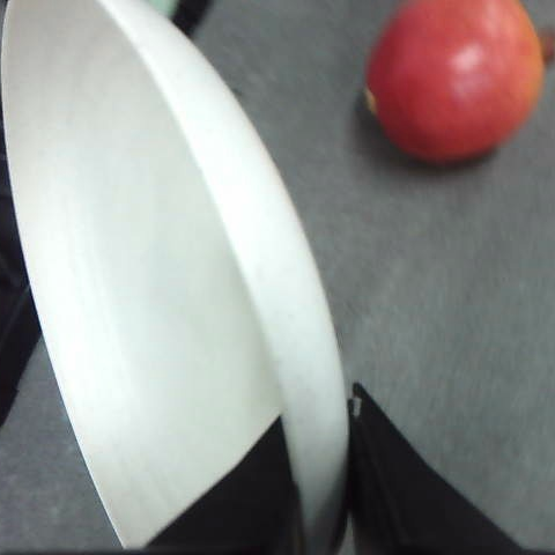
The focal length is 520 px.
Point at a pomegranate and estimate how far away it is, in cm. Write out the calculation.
Pixel: (456, 69)
Endpoints: (367, 80), (542, 80)
Span in pixels = 542 - 367 = 175 px
Real span ≈ 8.3 cm
Depth = focal length * real span / span in pixels = 520 * 8.3 / 175 = 24.7 cm
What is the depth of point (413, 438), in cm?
25.5
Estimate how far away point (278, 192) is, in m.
0.09
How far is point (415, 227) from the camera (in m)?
0.28
